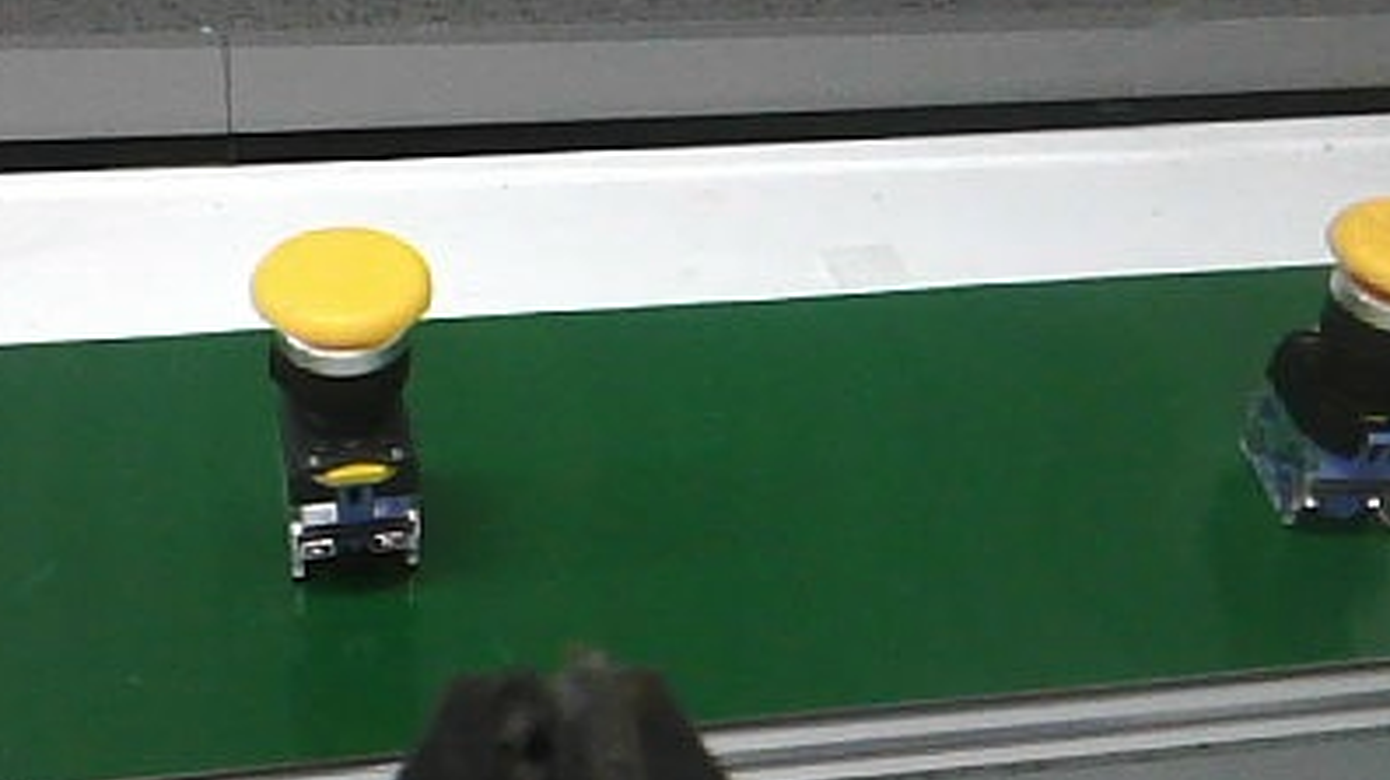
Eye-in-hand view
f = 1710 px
Turn this picture through a half turn: is the yellow button near (337, 292) then on the right or left of it?
=> right
Would lifting the yellow button near (337, 292) straight up in the picture leave it on the left side of the image?
=> yes
